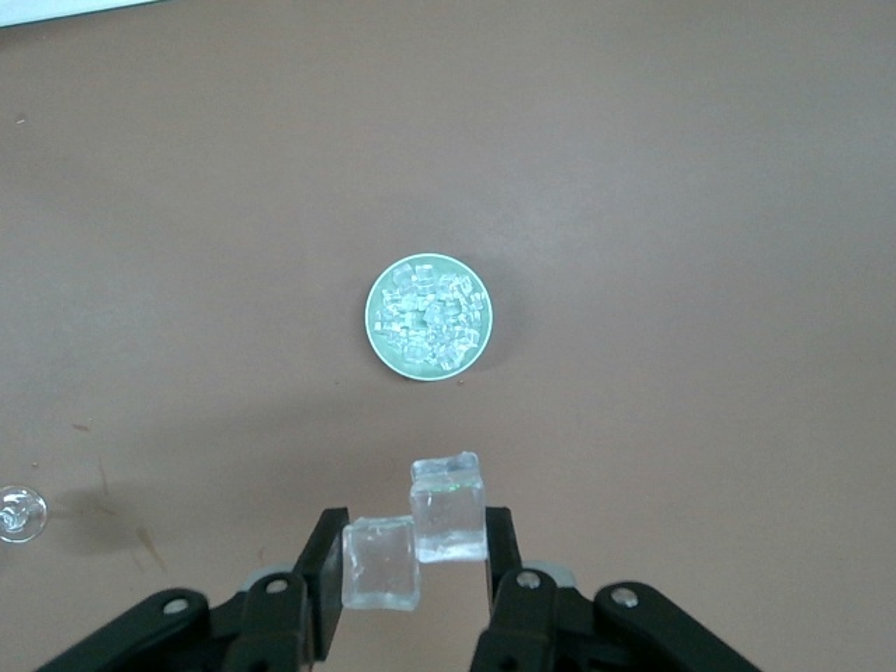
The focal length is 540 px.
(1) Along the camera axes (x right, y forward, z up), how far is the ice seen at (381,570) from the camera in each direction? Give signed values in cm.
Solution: (-2.0, 15.6, -6.7)
